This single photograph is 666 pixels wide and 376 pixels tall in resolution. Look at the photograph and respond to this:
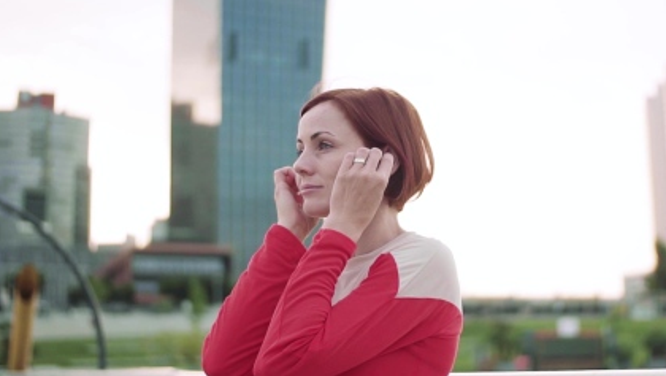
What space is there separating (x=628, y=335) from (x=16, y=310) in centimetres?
6115

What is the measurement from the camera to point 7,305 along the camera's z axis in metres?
59.3

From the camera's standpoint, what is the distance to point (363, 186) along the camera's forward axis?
3.82 feet

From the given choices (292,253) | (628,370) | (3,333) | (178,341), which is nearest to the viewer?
(628,370)

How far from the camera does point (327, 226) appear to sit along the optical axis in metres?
1.17

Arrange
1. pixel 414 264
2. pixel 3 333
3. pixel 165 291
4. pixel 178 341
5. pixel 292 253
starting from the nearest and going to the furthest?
1. pixel 414 264
2. pixel 292 253
3. pixel 3 333
4. pixel 178 341
5. pixel 165 291

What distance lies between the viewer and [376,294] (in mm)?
1092

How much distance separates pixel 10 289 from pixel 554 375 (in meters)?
71.9

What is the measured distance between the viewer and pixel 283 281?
1.31 metres

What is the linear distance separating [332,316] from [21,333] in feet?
41.4

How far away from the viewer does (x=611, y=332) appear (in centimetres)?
6525

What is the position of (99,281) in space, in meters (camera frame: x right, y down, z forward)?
(-21.85, 8.79, 73.59)

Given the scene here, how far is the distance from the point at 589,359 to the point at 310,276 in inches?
2400

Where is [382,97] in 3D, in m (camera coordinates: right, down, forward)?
(0.08, -0.15, 1.29)

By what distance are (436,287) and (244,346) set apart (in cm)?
36

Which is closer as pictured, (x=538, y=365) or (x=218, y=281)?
(x=538, y=365)

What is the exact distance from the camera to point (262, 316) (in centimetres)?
129

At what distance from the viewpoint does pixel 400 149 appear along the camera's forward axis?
4.20 ft

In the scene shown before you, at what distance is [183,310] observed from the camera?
65.1m

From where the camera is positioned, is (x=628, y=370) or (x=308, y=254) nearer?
(x=628, y=370)

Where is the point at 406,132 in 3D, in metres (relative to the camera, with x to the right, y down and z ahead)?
(0.12, -0.09, 1.29)

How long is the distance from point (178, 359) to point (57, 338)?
8261 millimetres

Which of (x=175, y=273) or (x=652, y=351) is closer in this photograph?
(x=652, y=351)
